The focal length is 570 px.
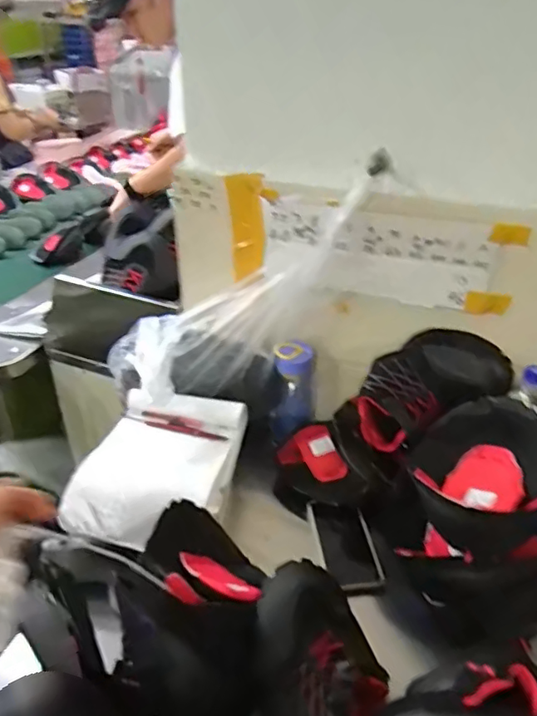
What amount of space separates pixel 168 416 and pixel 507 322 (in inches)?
21.31

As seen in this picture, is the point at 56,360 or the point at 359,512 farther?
the point at 56,360

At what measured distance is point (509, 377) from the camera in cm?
84.4

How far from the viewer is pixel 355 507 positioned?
867 millimetres

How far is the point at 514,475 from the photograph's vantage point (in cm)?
76.1

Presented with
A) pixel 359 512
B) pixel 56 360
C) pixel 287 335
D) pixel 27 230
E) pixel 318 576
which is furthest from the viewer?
pixel 27 230

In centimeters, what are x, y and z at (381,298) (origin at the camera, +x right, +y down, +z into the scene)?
(17.4, -9.2, 88.0)

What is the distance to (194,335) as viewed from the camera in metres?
0.934

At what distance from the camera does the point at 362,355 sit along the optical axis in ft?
3.196

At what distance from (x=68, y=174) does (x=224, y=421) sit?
205.0 cm

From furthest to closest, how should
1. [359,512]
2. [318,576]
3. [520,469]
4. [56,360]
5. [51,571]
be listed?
[56,360] → [359,512] → [520,469] → [318,576] → [51,571]

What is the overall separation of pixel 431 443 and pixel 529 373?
0.590ft

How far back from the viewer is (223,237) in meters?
0.955

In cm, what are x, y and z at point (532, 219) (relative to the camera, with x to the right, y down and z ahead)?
(35.2, -18.5, 75.9)

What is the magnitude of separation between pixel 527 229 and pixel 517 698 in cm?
55.8

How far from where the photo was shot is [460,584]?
2.340 feet

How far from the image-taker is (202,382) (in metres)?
0.943

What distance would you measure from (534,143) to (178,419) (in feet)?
2.112

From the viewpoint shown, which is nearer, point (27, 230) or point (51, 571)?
point (51, 571)

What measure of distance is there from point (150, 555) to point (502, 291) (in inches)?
23.59

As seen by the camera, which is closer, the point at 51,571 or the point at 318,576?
the point at 51,571

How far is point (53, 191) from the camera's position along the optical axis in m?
2.471

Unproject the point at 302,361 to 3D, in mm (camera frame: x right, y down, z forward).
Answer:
(55, 6, 934)
